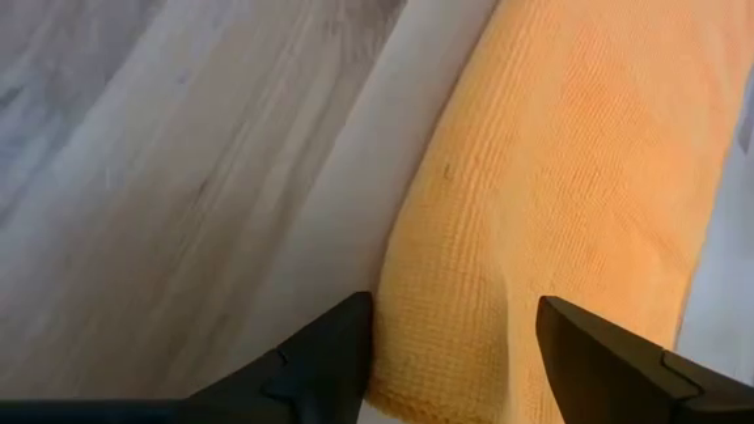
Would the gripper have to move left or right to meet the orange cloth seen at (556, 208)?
I'd say right.
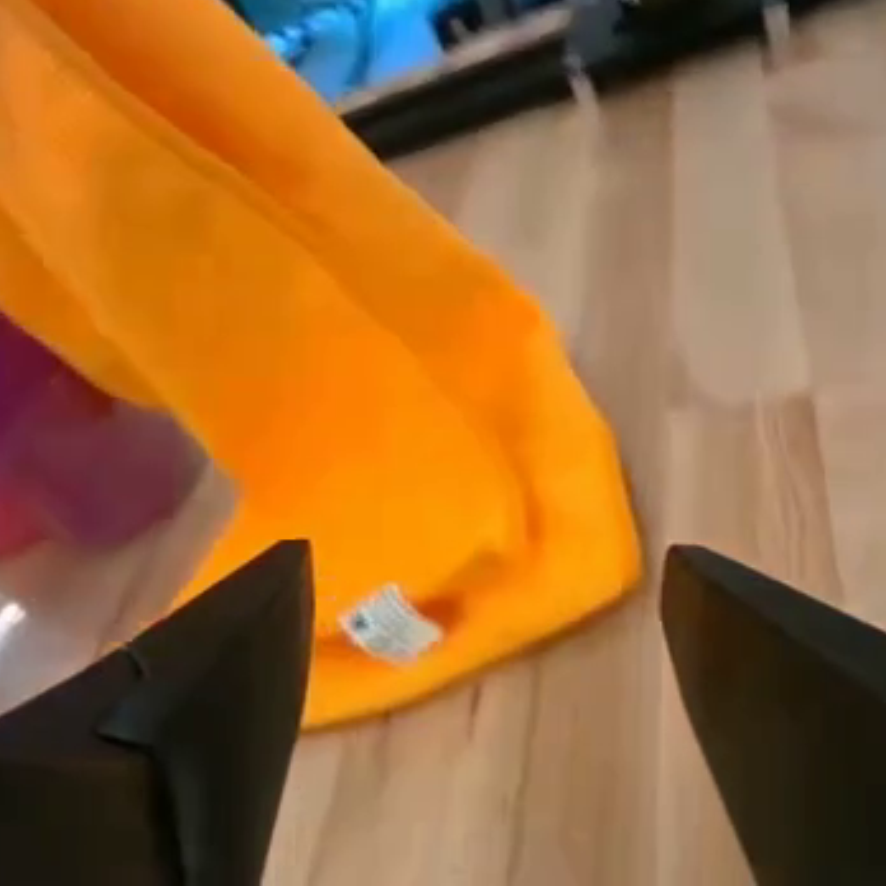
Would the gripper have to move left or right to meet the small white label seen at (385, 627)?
I'd say left.
